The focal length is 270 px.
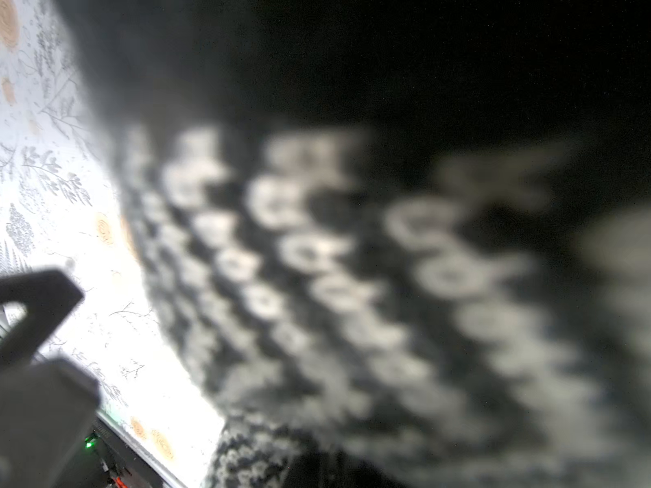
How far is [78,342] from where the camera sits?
0.30 m

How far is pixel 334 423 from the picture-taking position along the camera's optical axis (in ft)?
0.19

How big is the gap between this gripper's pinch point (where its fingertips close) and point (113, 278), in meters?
0.22

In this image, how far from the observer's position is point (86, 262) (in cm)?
24.3

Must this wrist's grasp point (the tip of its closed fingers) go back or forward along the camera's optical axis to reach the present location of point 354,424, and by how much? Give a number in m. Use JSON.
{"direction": "back", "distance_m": 0.041}

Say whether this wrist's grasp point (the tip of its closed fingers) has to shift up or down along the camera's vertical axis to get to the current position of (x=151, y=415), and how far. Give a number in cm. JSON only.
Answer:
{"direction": "down", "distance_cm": 10.1}

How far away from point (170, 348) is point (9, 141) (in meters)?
0.23

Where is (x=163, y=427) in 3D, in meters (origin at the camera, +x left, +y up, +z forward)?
(0.151, -0.160, 0.258)

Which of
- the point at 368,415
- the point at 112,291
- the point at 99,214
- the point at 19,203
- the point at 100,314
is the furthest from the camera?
the point at 19,203

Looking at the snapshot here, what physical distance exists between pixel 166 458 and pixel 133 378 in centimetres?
8.4

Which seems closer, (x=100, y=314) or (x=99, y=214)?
(x=99, y=214)

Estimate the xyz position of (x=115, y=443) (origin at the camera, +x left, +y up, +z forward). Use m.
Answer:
(0.234, -0.207, 0.310)

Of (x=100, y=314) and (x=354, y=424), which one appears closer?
(x=354, y=424)

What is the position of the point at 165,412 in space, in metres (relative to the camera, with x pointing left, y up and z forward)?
(0.142, -0.140, 0.247)

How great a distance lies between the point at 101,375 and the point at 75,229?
156 millimetres

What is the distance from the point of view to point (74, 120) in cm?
19.8

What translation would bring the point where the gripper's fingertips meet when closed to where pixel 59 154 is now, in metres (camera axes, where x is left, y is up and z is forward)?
(0.211, 0.116, 0.124)

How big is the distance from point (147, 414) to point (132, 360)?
2.21 inches

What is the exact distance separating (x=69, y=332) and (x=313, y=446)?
373 millimetres

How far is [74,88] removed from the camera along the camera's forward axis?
188mm

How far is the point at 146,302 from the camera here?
8.41 inches

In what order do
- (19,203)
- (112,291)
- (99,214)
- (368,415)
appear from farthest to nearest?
(19,203), (112,291), (99,214), (368,415)

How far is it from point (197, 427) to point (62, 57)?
0.877 ft

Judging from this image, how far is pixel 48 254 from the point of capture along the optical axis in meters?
0.28

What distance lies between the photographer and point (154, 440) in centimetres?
27.7

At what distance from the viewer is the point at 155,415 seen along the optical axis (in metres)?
0.26
